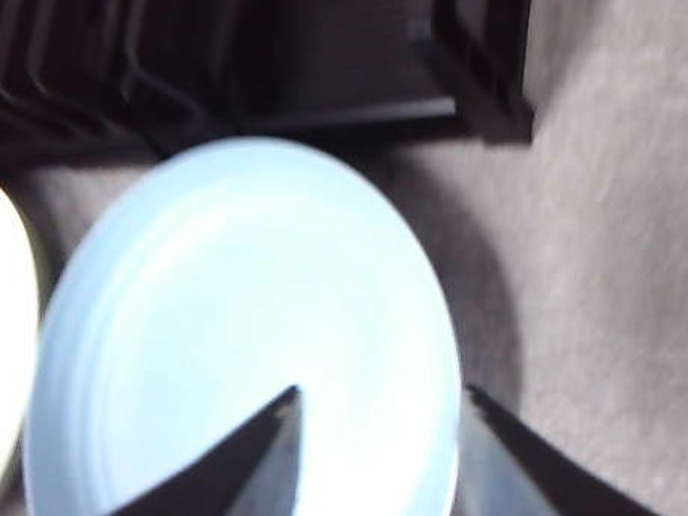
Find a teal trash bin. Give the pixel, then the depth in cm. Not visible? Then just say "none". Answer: none
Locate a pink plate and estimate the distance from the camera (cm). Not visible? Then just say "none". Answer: none
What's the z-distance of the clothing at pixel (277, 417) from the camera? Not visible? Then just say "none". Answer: none
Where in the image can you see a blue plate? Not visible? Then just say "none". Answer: (237, 319)
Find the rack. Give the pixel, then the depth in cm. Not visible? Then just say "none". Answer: (237, 33), 28.2 cm
